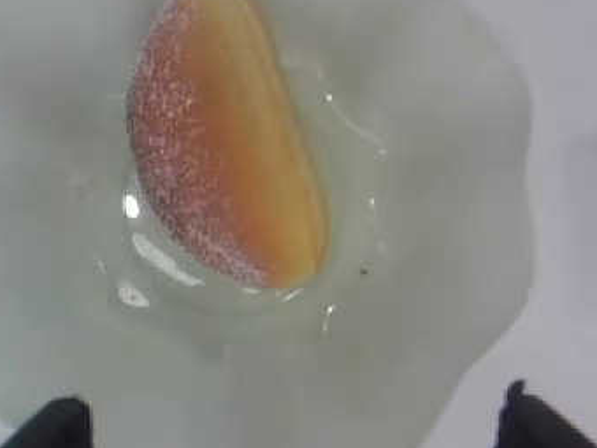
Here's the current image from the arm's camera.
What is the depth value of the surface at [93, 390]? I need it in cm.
31.8 cm
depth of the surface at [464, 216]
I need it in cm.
32.5 cm
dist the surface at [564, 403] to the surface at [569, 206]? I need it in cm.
8.3 cm
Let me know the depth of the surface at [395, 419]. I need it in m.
0.313 m
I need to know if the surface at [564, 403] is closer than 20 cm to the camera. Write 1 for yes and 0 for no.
0
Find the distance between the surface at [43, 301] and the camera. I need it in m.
0.317 m
